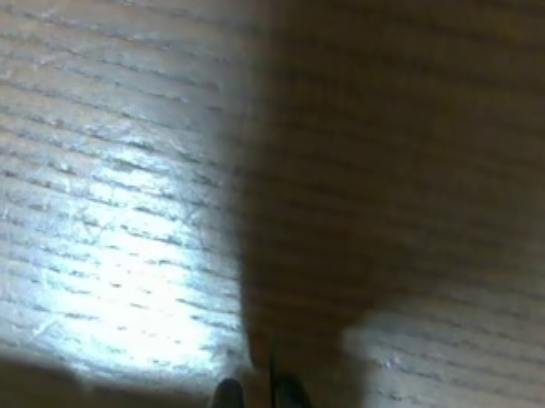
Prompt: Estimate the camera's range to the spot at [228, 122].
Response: 9.3 cm

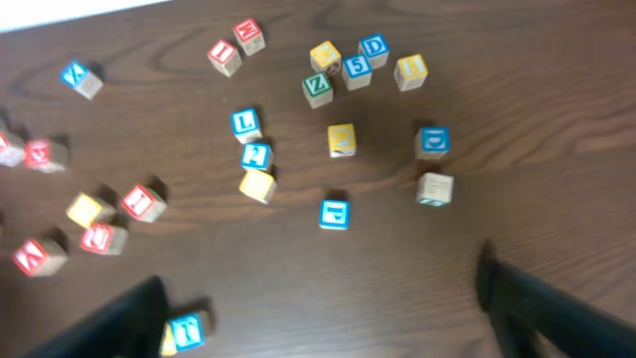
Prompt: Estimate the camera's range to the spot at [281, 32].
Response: 46.2 cm

